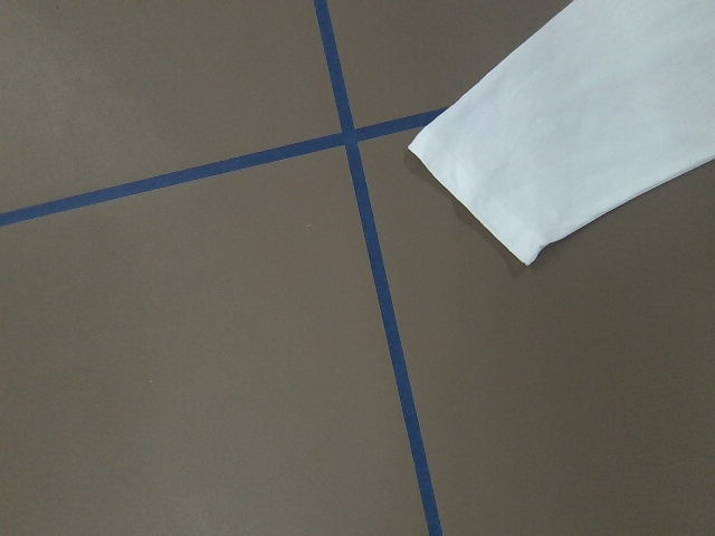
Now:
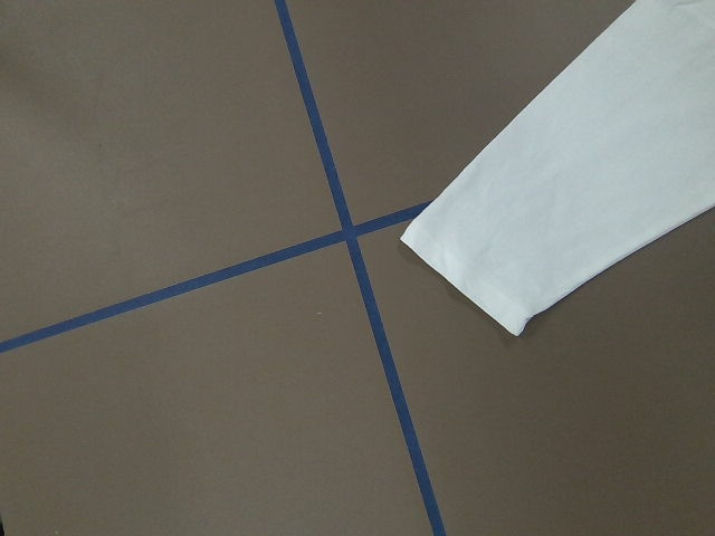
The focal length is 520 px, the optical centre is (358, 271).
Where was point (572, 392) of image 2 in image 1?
[580, 330]
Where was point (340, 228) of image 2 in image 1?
[339, 130]
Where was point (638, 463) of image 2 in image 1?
[641, 410]
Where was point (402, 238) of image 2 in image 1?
[410, 147]
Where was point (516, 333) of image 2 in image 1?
[527, 262]
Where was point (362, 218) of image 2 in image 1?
[366, 121]
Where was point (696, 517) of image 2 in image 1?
[694, 468]
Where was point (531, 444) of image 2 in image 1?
[530, 383]
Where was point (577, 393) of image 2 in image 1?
[585, 332]
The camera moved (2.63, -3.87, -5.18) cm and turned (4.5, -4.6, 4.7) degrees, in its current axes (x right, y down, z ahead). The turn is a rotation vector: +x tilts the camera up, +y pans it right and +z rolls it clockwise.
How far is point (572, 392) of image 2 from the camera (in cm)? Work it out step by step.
Match in image 1: (580, 330)
Lens distortion: small
Corrected for the turn = (580, 330) rotated by (-4.5, 4.6, -4.7) degrees = (640, 354)
Parallax in x = 640 - 572 = 68 px
Pixels from centre = 640 - 358 = 282 px
Depth = (focal length · move right - pixels from centre · move ahead) / parallax = (520 · 2.63 - 282 · (-5.18)) / 68 = (1367.6 - (-1460.76)) / 68 = 2828.36 / 68 = 41.6 cm
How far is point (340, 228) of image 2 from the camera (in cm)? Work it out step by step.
Match in image 1: (339, 130)
Lens distortion: small
Corrected for the turn = (339, 130) rotated by (-4.5, 4.6, -4.7) degrees = (371, 173)
Parallax in y = 173 - 228 = -55 px
Pixels from centre = 173 - 271 = -98 px
Depth = (focal length · move down - pixels from centre · move ahead) / parallax = (520 · (-3.87) - (-98) · (-5.18)) / (-55) = (-2012.4 - 507.64) / (-55) = -2520.04 / (-55) = 45.8 cm
